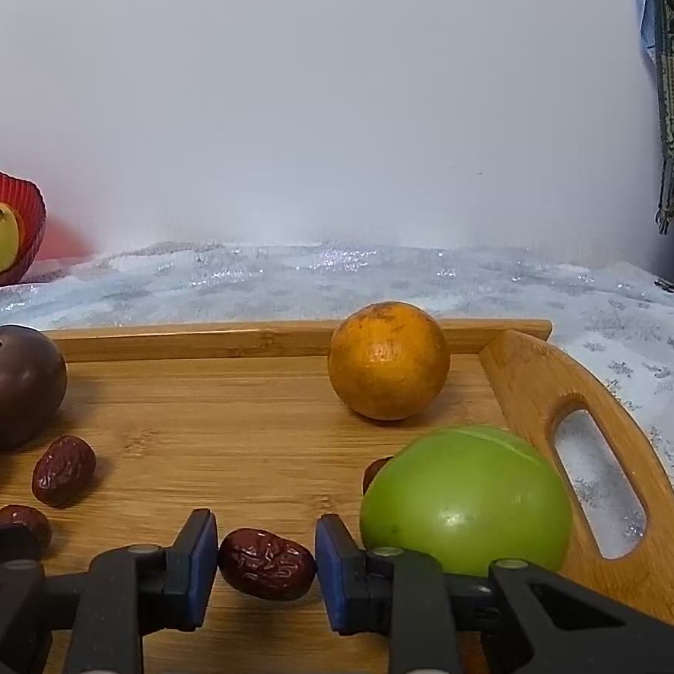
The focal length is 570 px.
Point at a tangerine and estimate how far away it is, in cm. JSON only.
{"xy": [388, 356], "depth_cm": 22.0}
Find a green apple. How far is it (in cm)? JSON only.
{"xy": [472, 497], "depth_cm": 12.8}
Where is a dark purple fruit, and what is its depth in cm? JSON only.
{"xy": [4, 383], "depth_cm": 23.0}
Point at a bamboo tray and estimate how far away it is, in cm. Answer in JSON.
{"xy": [224, 418], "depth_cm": 25.9}
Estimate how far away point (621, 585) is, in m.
0.140
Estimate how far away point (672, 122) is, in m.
0.452
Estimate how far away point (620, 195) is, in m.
0.547
